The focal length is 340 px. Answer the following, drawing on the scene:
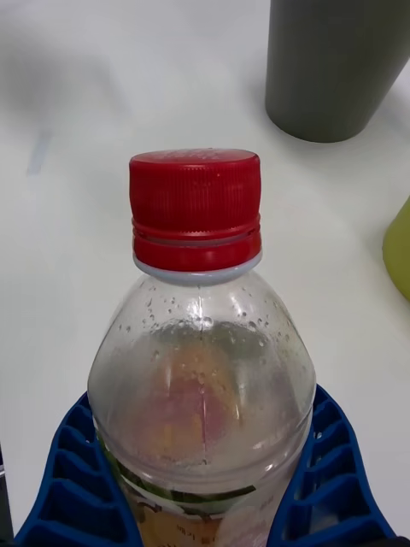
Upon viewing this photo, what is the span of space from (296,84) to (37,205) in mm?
348

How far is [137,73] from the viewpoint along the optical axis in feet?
1.74

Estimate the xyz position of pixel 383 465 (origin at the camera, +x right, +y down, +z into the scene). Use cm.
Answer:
(15.9, 16.5, 28.9)

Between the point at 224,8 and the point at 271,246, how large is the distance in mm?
514

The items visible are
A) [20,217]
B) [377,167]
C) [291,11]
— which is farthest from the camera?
[377,167]

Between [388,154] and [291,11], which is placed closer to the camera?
[291,11]

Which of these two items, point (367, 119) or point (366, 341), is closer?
point (366, 341)

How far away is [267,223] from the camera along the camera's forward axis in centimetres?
40.2

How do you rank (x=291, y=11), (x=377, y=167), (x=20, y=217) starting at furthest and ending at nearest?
1. (x=377, y=167)
2. (x=20, y=217)
3. (x=291, y=11)

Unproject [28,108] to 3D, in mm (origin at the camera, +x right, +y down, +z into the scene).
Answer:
(-256, -247, 490)

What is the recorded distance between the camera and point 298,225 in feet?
1.32

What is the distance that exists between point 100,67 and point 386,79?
0.42 metres

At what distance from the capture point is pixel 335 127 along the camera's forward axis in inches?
17.19

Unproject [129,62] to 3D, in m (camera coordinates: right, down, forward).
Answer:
(-0.117, -0.347, 0.541)

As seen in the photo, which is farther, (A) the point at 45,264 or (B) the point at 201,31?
(B) the point at 201,31

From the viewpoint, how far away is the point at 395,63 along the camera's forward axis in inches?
14.32

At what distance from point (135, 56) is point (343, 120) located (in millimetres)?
356

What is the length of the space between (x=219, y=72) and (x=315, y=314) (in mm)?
419

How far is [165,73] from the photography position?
0.53 meters

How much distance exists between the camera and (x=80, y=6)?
613 millimetres

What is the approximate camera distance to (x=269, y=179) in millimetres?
433

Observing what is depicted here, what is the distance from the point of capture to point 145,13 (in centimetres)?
60.8

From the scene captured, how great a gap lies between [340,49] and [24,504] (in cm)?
51.1
